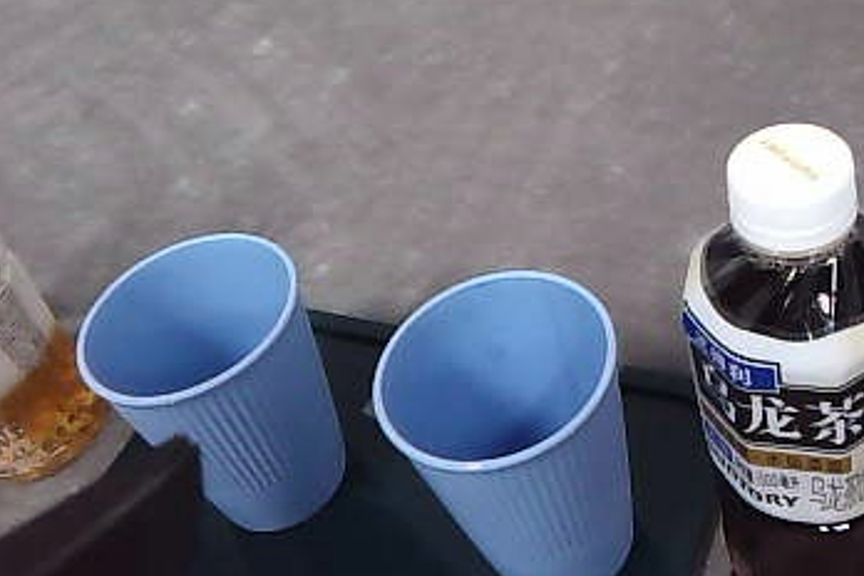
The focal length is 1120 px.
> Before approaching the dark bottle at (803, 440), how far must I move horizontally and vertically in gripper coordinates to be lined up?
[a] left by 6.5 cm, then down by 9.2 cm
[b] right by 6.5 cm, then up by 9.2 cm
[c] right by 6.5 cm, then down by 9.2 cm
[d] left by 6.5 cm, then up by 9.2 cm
c
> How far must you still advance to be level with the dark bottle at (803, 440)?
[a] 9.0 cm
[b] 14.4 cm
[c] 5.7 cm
b
